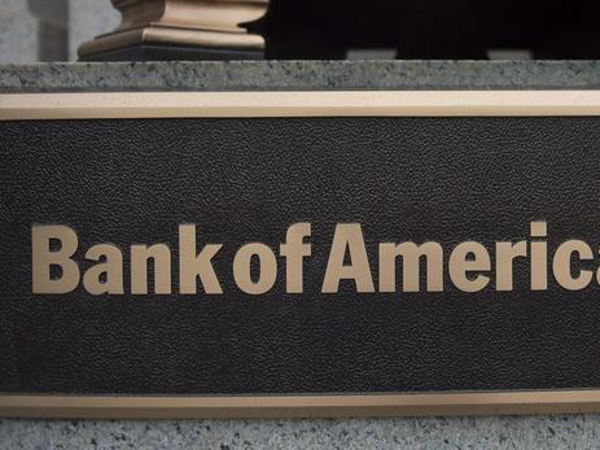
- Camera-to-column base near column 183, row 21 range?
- 0.888 m
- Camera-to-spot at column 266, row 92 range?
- 0.831 m
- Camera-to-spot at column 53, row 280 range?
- 0.824 m
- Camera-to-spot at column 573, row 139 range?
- 0.837 m
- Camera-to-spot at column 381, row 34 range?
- 1.161 m
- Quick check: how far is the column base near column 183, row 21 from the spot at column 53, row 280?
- 0.228 m
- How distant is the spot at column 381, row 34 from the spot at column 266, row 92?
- 0.351 m
